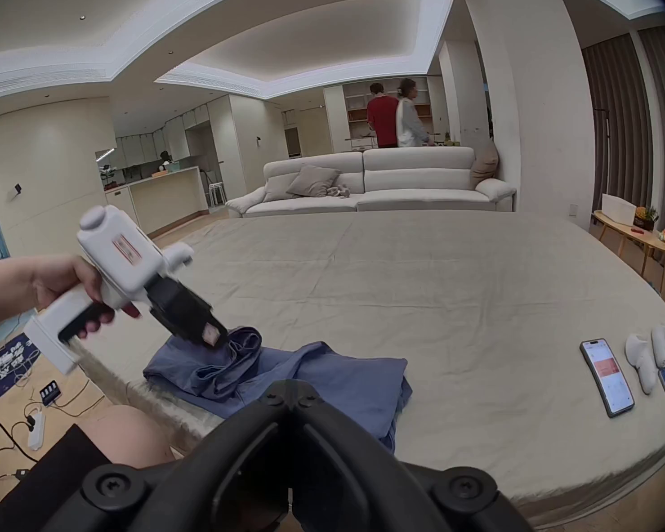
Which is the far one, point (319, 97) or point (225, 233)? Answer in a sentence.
The more distant is point (319, 97).
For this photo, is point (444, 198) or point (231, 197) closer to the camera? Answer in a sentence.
Pretty sure it's point (444, 198).
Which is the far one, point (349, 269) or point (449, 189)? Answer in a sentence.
Point (449, 189) is further.
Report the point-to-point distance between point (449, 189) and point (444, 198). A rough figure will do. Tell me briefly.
Around 47 cm, point to point.
